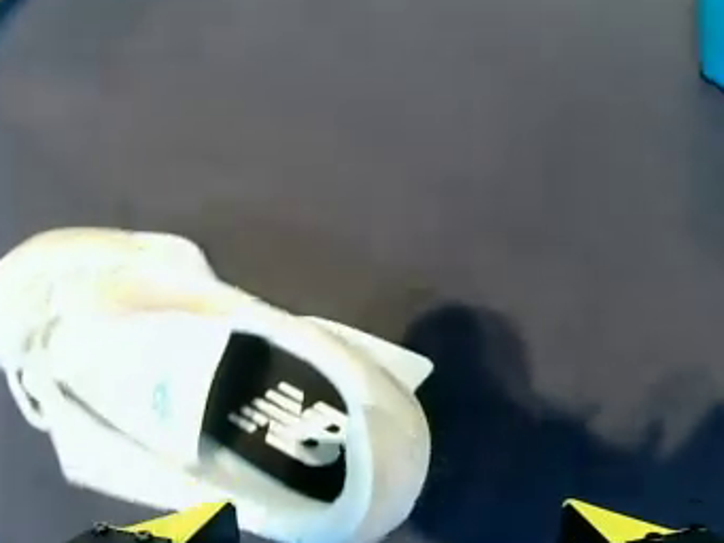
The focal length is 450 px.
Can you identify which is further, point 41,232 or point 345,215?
point 41,232

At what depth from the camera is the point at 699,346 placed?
0.700ft

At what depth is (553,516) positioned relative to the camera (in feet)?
0.684

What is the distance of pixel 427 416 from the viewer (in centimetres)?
22.6

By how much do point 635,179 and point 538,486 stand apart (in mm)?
194

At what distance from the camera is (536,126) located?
0.246 m

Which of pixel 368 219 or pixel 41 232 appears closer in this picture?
pixel 368 219

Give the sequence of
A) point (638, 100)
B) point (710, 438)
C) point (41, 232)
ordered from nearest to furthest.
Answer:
point (710, 438) → point (638, 100) → point (41, 232)

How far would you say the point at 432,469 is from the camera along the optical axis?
221 millimetres

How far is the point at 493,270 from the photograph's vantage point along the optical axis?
0.235m

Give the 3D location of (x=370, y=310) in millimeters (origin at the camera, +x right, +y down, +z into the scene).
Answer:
(5, 21, 239)

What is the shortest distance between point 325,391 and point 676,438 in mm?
210

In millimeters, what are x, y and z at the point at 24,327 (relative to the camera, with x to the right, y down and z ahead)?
(-172, 20, 179)

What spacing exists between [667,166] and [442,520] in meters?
0.260

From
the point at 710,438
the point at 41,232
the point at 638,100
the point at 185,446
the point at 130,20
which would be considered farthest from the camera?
the point at 130,20

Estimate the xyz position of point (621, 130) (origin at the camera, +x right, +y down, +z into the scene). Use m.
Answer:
(0.159, -0.096, 0.240)

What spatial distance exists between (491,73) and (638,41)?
0.125 metres

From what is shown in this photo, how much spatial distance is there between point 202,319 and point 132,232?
0.142 m

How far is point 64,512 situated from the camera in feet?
0.794

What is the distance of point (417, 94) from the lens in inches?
10.10

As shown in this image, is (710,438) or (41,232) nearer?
(710,438)

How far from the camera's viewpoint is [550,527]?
208mm

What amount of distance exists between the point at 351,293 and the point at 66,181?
23.6 cm
